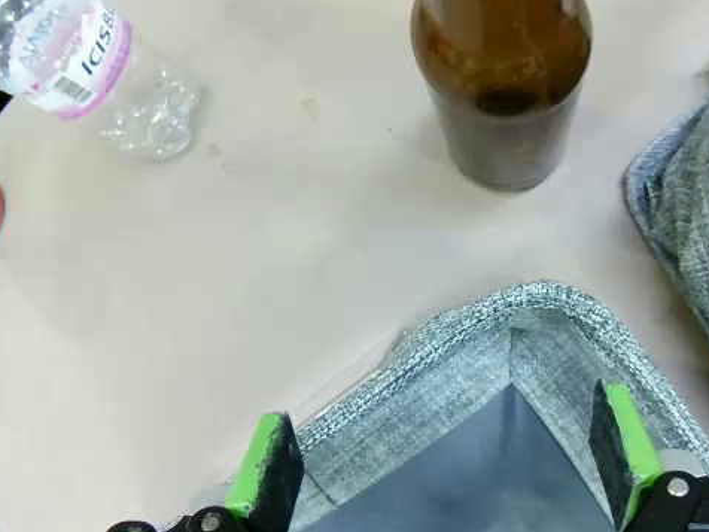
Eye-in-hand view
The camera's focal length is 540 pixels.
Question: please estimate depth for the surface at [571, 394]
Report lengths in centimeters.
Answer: 20.6 cm

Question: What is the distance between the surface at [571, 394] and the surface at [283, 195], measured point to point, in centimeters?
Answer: 16.7 cm

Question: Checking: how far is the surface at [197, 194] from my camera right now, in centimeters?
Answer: 28.6 cm

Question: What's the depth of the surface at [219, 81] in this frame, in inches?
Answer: 11.4 in

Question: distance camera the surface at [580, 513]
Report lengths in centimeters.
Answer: 21.0 cm

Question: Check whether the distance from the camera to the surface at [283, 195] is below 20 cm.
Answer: no

